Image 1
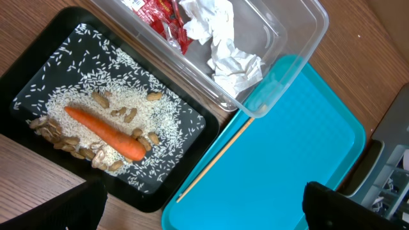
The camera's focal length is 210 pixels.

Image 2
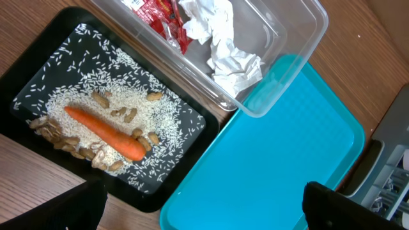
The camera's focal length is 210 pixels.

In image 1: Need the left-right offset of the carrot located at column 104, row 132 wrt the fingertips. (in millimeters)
145 millimeters left
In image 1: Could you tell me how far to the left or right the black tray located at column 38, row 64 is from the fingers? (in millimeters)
229 millimeters left
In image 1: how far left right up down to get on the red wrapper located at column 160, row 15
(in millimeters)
67 millimeters left; 71 millimeters up
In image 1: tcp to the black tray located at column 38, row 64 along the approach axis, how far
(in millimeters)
213 millimeters
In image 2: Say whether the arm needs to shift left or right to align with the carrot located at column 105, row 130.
left
